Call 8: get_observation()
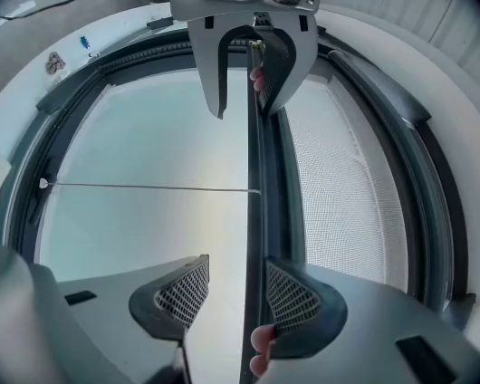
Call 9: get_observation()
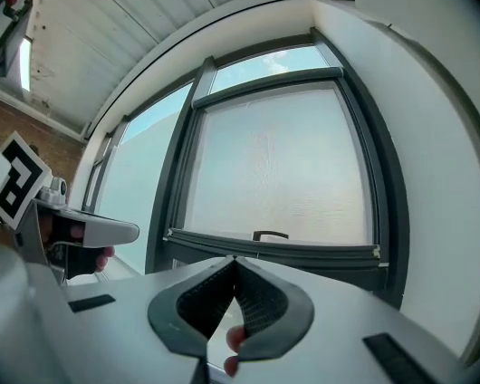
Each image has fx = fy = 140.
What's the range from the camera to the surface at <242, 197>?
56.6 centimetres from the camera.

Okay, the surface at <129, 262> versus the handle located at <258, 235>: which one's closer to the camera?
The handle located at <258, 235> is closer to the camera.

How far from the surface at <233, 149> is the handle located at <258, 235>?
Looks like 42.0 centimetres.

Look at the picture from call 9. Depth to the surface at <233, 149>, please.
Its depth is about 65.2 centimetres.

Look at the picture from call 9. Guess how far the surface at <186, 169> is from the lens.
The surface at <186, 169> sits about 66.5 centimetres away.

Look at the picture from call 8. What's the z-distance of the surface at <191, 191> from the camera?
19.7 centimetres or so.

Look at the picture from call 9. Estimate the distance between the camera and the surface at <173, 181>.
The depth is 63.0 centimetres.

